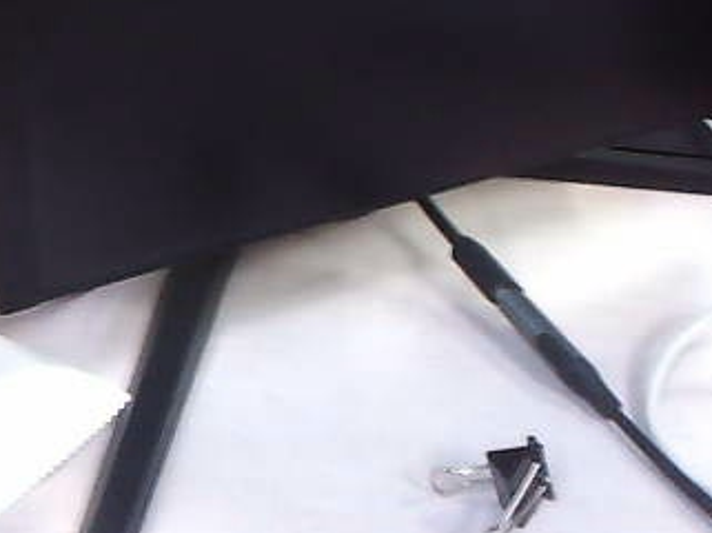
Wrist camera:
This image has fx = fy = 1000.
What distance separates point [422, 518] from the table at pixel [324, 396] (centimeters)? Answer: 6.0
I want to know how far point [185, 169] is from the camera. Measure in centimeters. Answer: 30.8
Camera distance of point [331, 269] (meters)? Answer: 0.418
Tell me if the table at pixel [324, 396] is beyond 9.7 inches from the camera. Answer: Yep
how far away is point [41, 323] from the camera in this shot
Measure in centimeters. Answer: 36.4
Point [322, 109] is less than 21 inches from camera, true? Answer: Yep
